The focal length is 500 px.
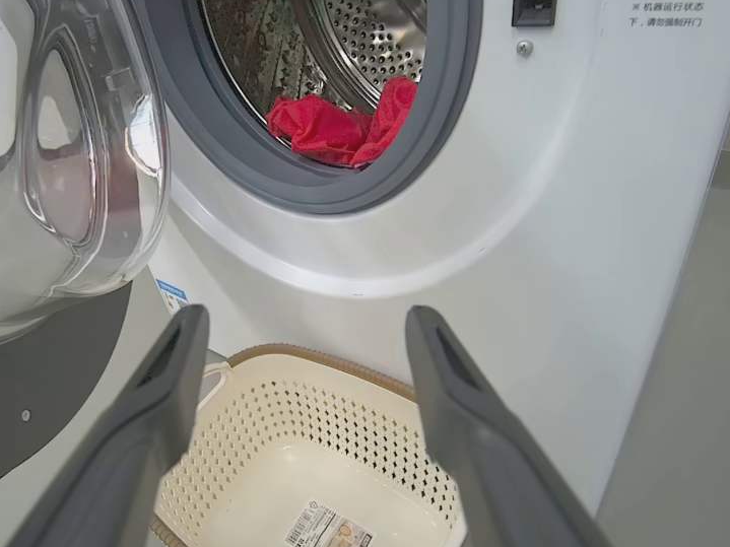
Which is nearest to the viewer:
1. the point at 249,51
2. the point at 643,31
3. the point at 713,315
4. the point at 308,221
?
the point at 643,31

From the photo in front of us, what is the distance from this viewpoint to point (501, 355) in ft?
1.378

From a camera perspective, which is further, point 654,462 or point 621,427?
point 654,462

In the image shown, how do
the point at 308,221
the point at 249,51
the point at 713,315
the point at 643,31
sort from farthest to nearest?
the point at 713,315
the point at 249,51
the point at 308,221
the point at 643,31

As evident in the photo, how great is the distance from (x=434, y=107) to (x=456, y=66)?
0.031 metres

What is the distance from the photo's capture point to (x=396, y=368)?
1.664 feet

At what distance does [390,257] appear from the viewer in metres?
0.450

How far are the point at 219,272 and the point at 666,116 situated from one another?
1.538 feet

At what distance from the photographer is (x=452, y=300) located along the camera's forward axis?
16.31 inches

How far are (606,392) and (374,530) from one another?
0.965 ft

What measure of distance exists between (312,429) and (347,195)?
322 millimetres

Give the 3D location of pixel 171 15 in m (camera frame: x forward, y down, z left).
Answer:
(0.475, -0.257, 0.192)

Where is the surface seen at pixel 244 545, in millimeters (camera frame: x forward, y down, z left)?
(527, 301, 132)

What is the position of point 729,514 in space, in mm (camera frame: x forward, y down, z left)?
(535, 242, -363)

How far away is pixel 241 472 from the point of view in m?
0.592

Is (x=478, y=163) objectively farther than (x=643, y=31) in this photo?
Yes

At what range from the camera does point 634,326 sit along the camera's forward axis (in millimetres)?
343

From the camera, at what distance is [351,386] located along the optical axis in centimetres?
54.4

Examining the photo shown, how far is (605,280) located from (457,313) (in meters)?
0.116

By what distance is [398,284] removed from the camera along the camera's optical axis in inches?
17.66

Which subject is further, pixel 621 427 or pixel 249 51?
pixel 249 51

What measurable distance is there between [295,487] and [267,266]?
0.269 metres

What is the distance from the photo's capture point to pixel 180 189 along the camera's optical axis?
55.6 centimetres
